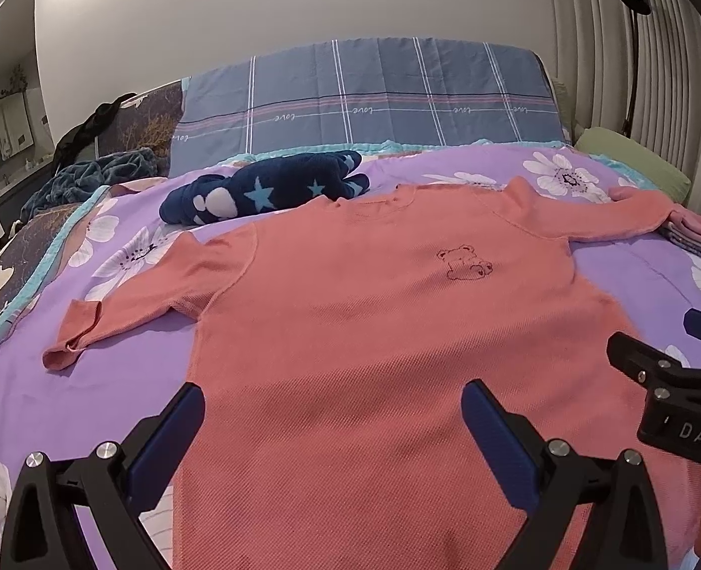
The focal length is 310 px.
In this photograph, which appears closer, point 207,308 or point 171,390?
point 171,390

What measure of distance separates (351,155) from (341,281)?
1.105 ft

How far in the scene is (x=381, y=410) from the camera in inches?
7.31

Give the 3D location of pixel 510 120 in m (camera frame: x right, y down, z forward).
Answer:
(0.599, -0.612, 0.918)

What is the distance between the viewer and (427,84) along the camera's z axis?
0.916 metres

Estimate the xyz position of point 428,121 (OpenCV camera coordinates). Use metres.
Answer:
(0.268, -0.552, 0.921)

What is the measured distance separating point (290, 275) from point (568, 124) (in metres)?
1.471

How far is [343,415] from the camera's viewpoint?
0.185m

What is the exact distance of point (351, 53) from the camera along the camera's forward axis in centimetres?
88.6

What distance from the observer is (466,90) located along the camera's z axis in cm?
92.1

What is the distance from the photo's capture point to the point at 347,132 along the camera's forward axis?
0.889 metres

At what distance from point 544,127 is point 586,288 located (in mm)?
1041

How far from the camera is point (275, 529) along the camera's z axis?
128 mm

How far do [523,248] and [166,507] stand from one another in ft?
1.288

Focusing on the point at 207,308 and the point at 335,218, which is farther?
the point at 335,218

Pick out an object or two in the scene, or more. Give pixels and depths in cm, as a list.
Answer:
- blue plaid pillow [368, 100]: 89.9 cm
- salmon-pink long-sleeved shirt [363, 311]: 25.8 cm
- purple flowered bedspread [127, 351]: 24.2 cm
- dark blue blanket [82, 180]: 71.9 cm
- navy star-patterned garment [263, 190]: 45.2 cm

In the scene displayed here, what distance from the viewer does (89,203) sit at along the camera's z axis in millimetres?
547

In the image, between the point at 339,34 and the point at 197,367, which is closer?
the point at 197,367
